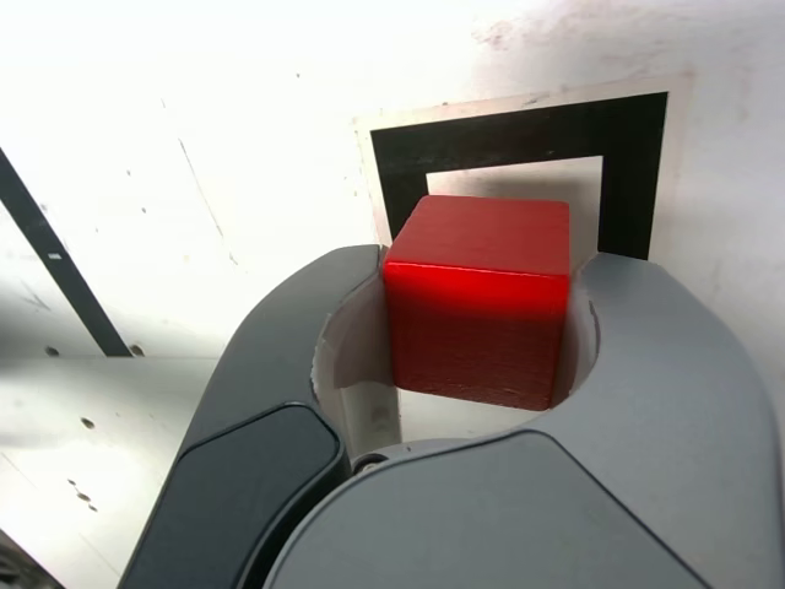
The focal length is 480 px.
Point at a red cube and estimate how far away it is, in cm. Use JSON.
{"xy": [477, 296], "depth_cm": 10.5}
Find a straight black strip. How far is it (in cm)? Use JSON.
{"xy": [49, 257], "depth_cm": 24.6}
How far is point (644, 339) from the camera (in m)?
0.077
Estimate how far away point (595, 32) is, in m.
0.142
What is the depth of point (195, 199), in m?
0.206
